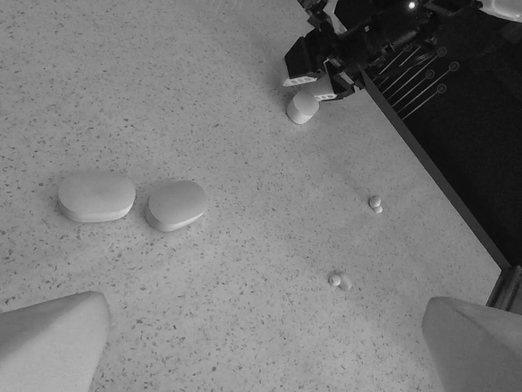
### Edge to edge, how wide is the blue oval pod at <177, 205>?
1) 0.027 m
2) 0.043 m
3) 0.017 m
2) 0.043 m

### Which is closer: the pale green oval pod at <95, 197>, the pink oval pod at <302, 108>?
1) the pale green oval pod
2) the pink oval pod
1) the pale green oval pod

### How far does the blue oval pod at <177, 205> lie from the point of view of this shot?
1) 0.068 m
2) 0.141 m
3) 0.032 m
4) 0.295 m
4) 0.295 m

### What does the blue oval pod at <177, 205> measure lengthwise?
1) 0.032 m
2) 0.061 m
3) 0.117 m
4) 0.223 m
2) 0.061 m

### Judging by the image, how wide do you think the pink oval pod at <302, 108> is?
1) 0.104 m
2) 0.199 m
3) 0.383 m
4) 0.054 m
4) 0.054 m

